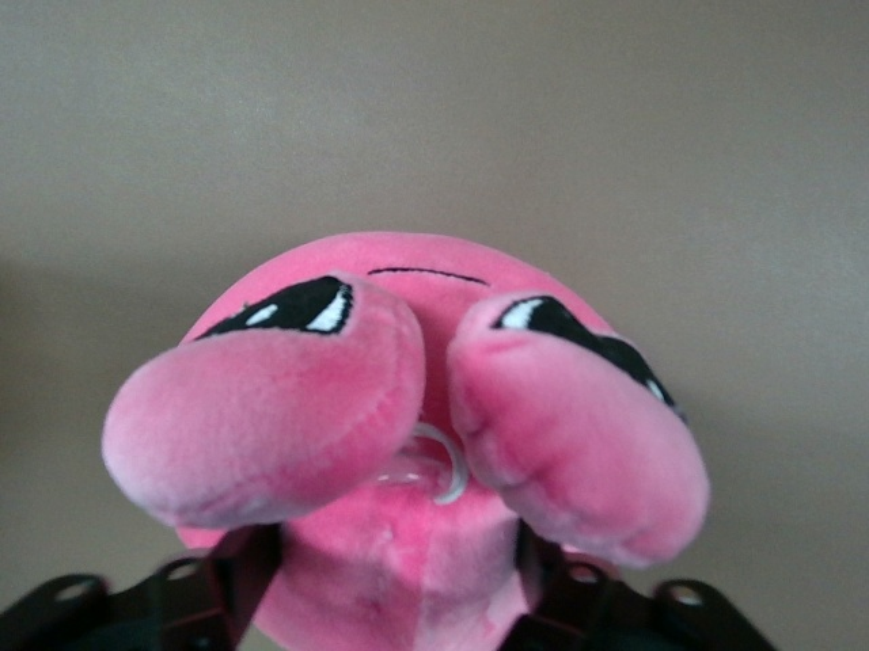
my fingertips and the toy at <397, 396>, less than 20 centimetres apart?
Yes

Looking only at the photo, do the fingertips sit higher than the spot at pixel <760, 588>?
Yes

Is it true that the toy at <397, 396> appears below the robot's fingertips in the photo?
No

